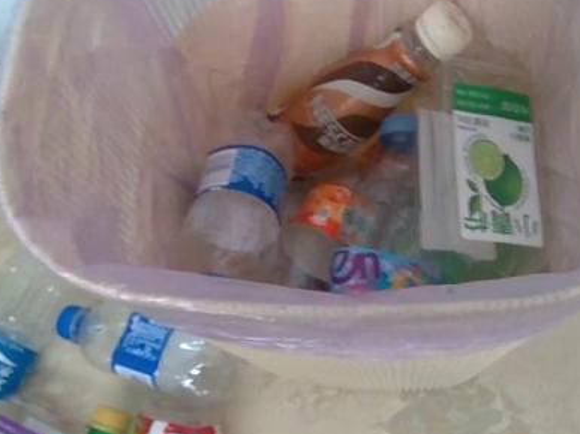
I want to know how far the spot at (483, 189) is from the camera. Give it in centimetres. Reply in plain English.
The spot at (483, 189) has a depth from the camera of 33.1cm.

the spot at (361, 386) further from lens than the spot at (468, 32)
yes

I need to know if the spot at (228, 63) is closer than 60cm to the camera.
yes

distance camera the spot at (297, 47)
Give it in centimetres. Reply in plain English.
The spot at (297, 47) has a depth from the camera of 40.5cm.

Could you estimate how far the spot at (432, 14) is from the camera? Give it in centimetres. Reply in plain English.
The distance between the lens and the spot at (432, 14) is 35.8cm.

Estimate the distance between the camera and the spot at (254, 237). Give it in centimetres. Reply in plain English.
Looking through the camera, the spot at (254, 237) is about 35.5cm away.

